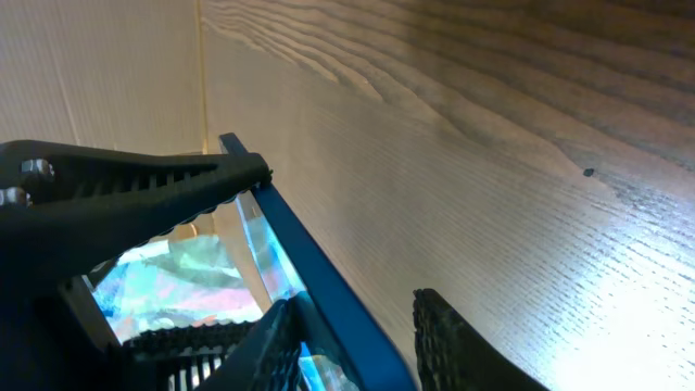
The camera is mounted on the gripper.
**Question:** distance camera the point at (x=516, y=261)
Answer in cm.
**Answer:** 19.8

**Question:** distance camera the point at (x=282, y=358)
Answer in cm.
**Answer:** 7.8

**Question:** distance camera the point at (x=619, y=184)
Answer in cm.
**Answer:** 15.0

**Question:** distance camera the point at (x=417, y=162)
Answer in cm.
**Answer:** 24.7

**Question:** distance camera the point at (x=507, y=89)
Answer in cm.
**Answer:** 18.3

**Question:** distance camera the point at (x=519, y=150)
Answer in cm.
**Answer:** 18.5

